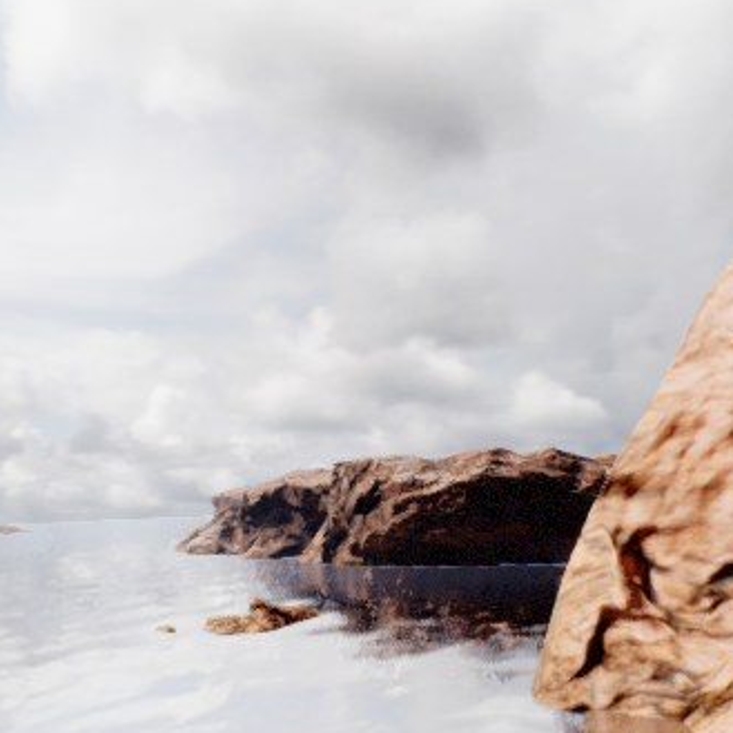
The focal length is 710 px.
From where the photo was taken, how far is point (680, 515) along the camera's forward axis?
4027 cm

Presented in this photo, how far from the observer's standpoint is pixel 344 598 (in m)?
68.9

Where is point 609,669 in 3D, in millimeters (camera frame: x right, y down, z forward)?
(11869, 14901, 32498)

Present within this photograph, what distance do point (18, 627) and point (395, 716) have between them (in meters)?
43.7

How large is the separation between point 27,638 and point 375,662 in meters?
31.0

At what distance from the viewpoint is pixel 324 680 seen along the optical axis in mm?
38212

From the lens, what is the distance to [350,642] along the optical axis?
48.0 m

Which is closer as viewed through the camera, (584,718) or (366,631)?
(584,718)

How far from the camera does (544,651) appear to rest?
36.0m

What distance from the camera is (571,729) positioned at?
93.6 feet

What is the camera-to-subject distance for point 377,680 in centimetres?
3778

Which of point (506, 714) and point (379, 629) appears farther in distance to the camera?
point (379, 629)

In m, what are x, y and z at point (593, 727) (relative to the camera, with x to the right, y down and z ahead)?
(9.91, 15.80, 28.65)

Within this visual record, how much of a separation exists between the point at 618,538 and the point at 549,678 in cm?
1130

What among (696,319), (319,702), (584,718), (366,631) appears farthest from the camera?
(366,631)

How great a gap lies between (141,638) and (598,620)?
35885mm

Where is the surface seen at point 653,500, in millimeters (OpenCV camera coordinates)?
(17386, 8322, 41645)

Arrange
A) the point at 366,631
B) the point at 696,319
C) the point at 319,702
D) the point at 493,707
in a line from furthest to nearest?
the point at 366,631
the point at 696,319
the point at 319,702
the point at 493,707

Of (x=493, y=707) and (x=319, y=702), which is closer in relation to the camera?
(x=493, y=707)

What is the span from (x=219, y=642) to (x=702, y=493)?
34.4 m

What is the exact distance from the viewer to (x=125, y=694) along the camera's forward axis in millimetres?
37678

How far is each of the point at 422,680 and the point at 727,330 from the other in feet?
95.5

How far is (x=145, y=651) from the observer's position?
48234 millimetres
